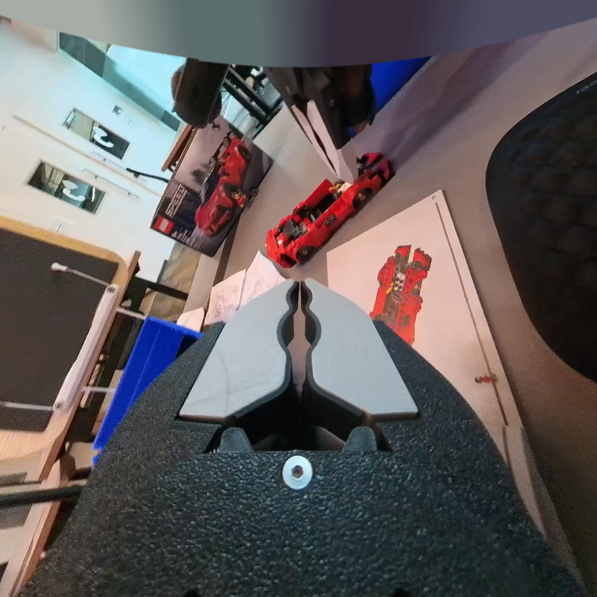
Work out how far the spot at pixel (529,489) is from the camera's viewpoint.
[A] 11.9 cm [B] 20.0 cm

[A]

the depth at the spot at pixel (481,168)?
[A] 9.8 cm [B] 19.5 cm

[B]

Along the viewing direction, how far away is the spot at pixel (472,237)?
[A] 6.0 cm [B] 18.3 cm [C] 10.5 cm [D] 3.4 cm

[B]

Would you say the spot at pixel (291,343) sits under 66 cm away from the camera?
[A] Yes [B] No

[A]

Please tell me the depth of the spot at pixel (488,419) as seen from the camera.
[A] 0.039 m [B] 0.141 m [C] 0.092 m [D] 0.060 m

[B]

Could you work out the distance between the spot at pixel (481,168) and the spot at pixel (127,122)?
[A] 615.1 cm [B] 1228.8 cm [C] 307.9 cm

[A]

